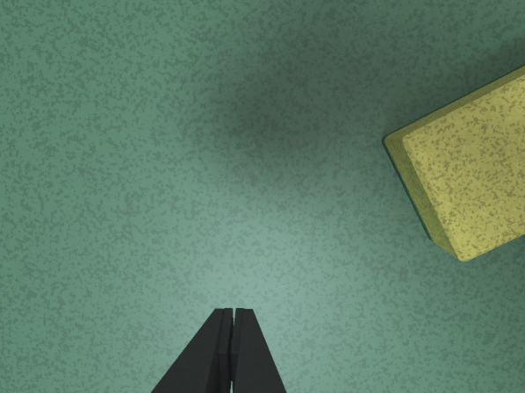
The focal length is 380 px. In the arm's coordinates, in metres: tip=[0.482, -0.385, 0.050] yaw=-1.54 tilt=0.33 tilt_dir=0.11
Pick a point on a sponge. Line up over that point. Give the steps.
Sponge: at (523, 147)
Spot straight below the gripper: (258, 235)
Error right in the picture ≈ 0.120 m
Error up in the picture ≈ 0.052 m
Picture right, in the arm's axes = (cos(yaw), sin(yaw)) = (cos(-1.54), sin(-1.54)) = (0.031, -1.000)
Picture up, in the arm's axes = (-sin(yaw), cos(yaw)) = (1.000, 0.031)
Move = error right × picture right + error up × picture up = 0.120 × (0.031, -1.000) + 0.052 × (1.000, 0.031) = (0.056, -0.118) m
Goal = tip + move = (0.482, -0.385) + (0.056, -0.118) = (0.538, -0.503) m
Distance to move = √(0.056² + (-0.118)²) = 0.131 m
Lined up to begin with (within 0.02 m)? 0.131 ≥ 0.02, so no
